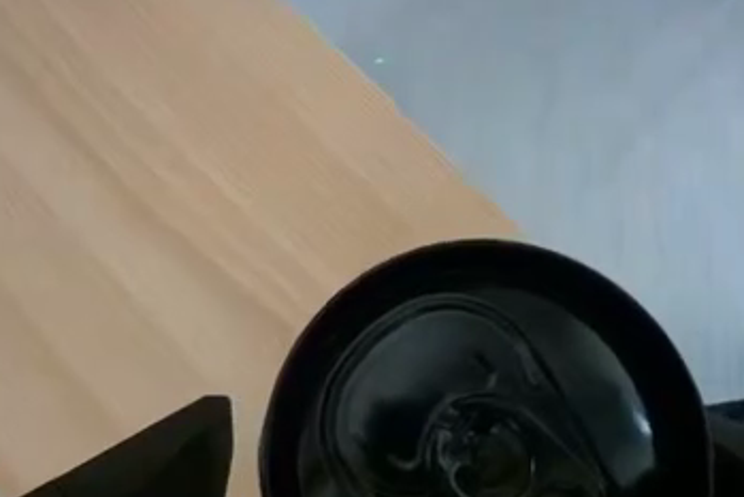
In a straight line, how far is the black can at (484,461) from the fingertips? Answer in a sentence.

The gap between the jaw tips and the black can at (484,461) is about 22 mm.

